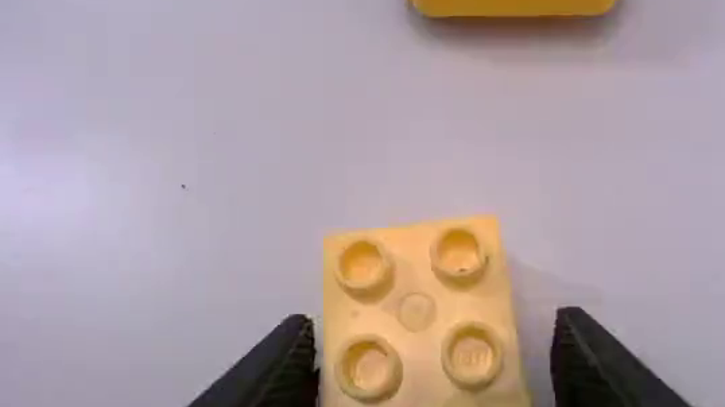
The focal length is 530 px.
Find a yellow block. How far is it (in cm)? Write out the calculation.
Position in the image: (423, 387)
Edges: (324, 353), (516, 340)
Apparent span = sqrt((516 - 324)^2 + (353 - 340)^2) = 192 px
Real span ≈ 3.0 cm
Distance = focal length * real span / apparent span = 530 * 3.0 / 192 = 8.3 cm
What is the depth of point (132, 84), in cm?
14.5
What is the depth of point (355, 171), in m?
0.124
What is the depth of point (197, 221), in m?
0.121
